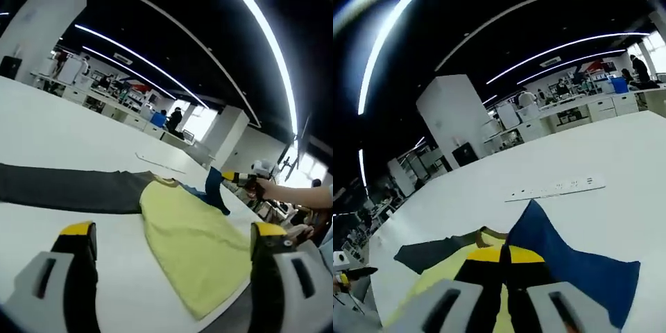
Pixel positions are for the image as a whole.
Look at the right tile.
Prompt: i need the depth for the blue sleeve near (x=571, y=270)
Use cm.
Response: ~15 cm

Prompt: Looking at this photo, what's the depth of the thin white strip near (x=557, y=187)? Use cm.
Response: ~37 cm

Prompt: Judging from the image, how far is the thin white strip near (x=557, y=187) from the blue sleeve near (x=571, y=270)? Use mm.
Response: ~243 mm

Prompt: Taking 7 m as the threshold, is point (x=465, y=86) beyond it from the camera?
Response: no

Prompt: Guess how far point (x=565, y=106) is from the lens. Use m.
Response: ~2.15 m

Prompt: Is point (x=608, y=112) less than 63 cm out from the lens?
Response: no

